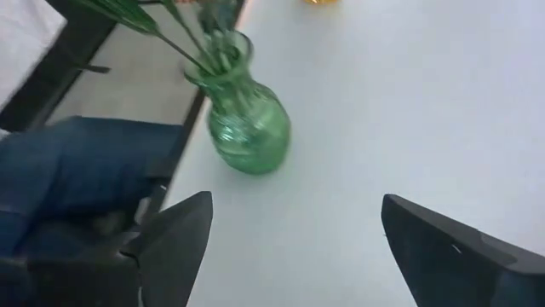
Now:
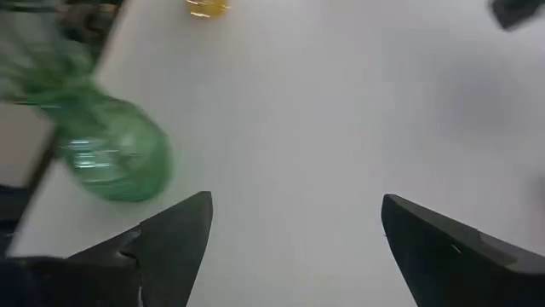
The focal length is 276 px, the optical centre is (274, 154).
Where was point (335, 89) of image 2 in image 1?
[459, 83]
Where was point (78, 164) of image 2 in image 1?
[221, 136]
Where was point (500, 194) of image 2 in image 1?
out of view
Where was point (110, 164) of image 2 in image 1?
[243, 140]
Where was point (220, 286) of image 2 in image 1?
[324, 263]
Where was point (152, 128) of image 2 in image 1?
[279, 111]
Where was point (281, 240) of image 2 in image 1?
hidden
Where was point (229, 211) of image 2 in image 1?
[336, 196]
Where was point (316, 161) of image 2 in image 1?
[431, 158]
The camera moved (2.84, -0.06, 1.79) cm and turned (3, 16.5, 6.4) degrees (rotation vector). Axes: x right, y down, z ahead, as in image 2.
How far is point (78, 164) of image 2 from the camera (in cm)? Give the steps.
In image 1: (221, 136)
Lens distortion: small
With the camera's turn undone = (221, 136) rotated by (-3, -16.5, -6.4) degrees = (130, 161)
Parallax in x = 130 - 78 = 52 px
Pixels from centre = 130 - 274 = -144 px
Depth = (focal length × move right - pixels from centre × move ahead) / parallax = (276 × 2.84 - (-144) × 1.79) / 52 = (783.84 - (-257.76)) / 52 = 1041.6 / 52 = 20.0 cm
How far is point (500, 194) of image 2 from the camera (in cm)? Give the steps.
In image 1: out of view, so can't triangulate
Depth ≈ 25.4 cm
